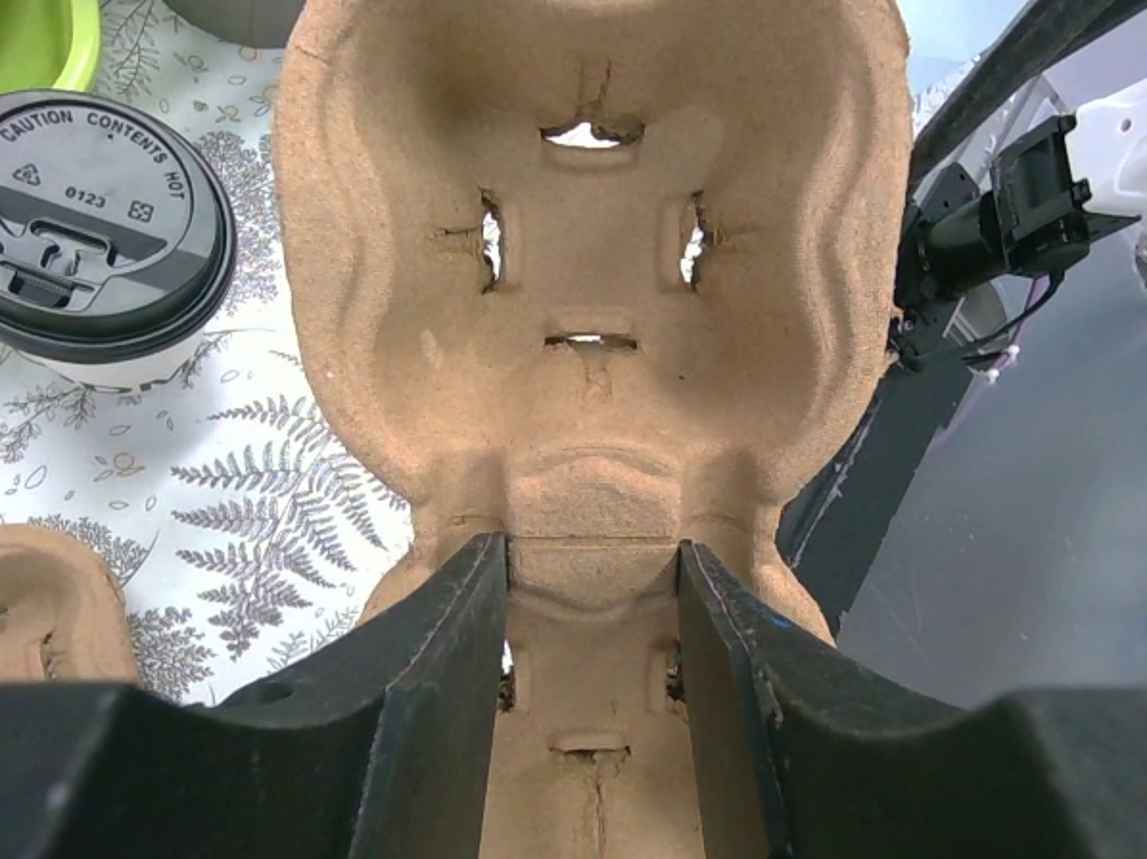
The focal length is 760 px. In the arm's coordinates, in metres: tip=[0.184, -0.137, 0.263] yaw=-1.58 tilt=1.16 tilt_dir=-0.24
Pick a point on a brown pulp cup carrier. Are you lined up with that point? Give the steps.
Brown pulp cup carrier: pixel (578, 401)
Going straight down, the gripper lands at: (591, 558)
Gap right in the picture ≈ -0.004 m
Gap up in the picture ≈ 0.031 m
Picture right, in the arm's axes = (cos(yaw), sin(yaw)) = (cos(-1.58), sin(-1.58)) = (-0.009, -1.000)
Picture up, in the arm's axes = (-sin(yaw), cos(yaw)) = (1.000, -0.009)
Move = gap right × picture right + gap up × picture up = -0.004 × (-0.009, -1.000) + 0.031 × (1.000, -0.009) = (0.031, 0.004) m
Goal = tip + move = (0.184, -0.137) + (0.031, 0.004) = (0.215, -0.133) m
Length of the move = √(0.031² + 0.004²) = 0.031 m
Lined up (within 0.02 m)? 0.031 ≥ 0.02, so no
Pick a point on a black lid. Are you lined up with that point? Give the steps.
Black lid: pixel (117, 221)
Going straight down, the gripper lands at: (591, 558)
Gap right in the picture ≈ -0.107 m
Gap up in the picture ≈ 0.114 m
Picture right, in the arm's axes = (cos(yaw), sin(yaw)) = (cos(-1.58), sin(-1.58)) = (-0.009, -1.000)
Picture up, in the arm's axes = (-sin(yaw), cos(yaw)) = (1.000, -0.009)
Move = gap right × picture right + gap up × picture up = -0.107 × (-0.009, -1.000) + 0.114 × (1.000, -0.009) = (0.115, 0.106) m
Goal = tip + move = (0.184, -0.137) + (0.115, 0.106) = (0.299, -0.031) m
Length of the move = √(0.115² + 0.106²) = 0.156 m
Lined up (within 0.02 m)? 0.156 ≥ 0.02, so no
